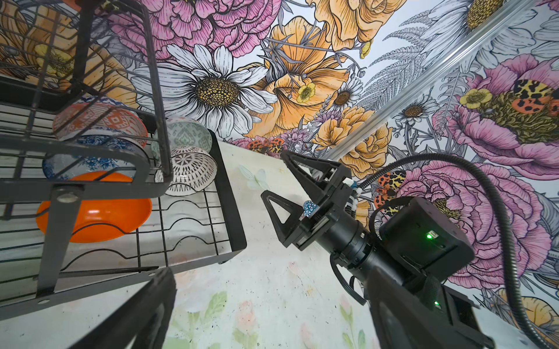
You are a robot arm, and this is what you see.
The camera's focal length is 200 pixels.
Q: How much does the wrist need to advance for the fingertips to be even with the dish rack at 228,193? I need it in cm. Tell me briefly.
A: 29 cm along the approach axis.
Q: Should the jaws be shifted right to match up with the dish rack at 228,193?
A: no
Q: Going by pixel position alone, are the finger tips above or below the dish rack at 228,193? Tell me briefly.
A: The finger tips appear below the dish rack at 228,193 in the picture.
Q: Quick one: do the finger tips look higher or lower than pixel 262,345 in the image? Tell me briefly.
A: The finger tips are higher in the image.
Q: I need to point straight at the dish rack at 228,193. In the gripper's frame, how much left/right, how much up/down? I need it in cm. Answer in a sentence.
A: The gripper should go 10 cm to the left and 15 cm down.
